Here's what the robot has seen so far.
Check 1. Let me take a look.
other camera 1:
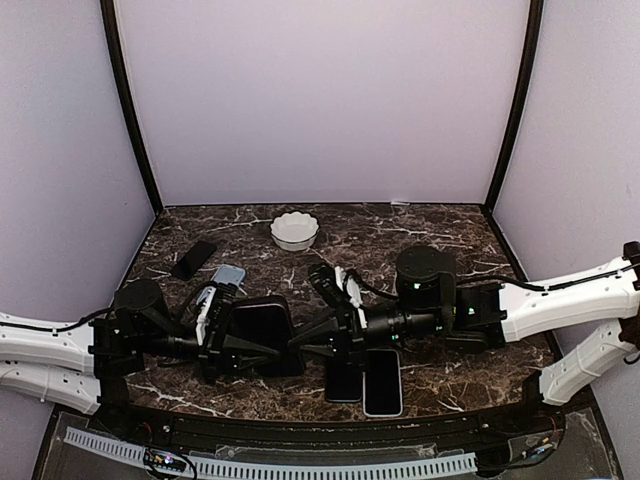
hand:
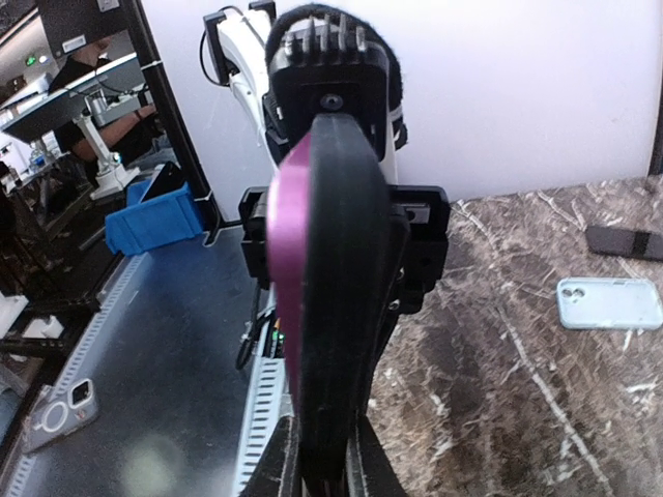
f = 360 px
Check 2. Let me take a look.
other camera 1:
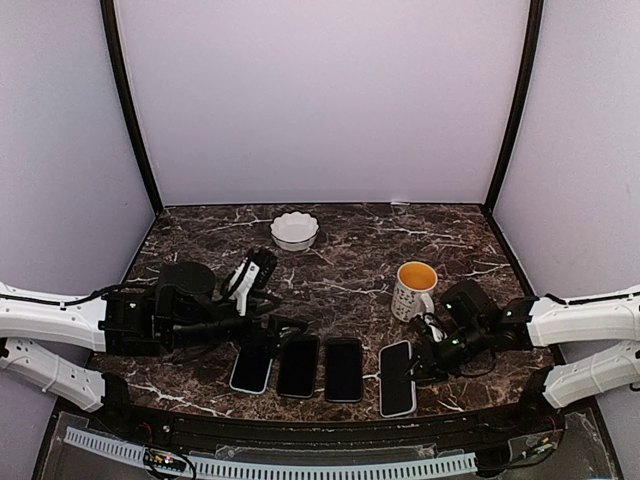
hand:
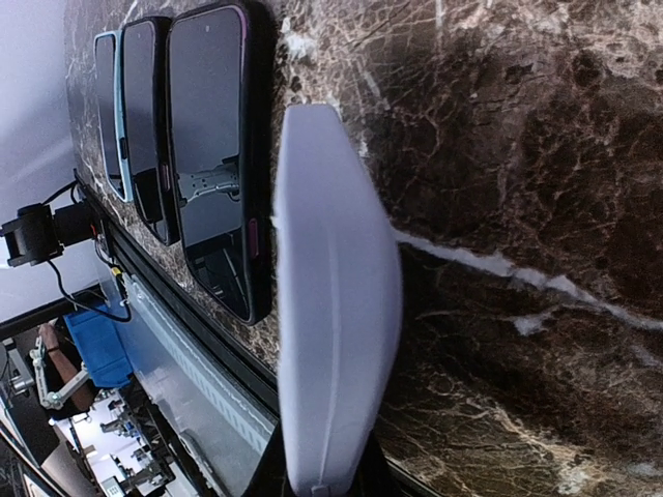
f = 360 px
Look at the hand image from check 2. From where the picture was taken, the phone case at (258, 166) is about 13.4 centimeters away.
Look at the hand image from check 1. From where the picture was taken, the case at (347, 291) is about 5.3 centimeters away.
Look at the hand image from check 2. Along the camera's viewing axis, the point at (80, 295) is 69.1 centimeters out.
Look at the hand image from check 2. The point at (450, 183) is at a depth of 8.9 centimeters.
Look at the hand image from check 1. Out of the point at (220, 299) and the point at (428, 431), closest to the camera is the point at (428, 431).
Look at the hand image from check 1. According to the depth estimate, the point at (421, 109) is 56.3 centimeters from the camera.
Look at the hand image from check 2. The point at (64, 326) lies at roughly 71.1 centimeters from the camera.
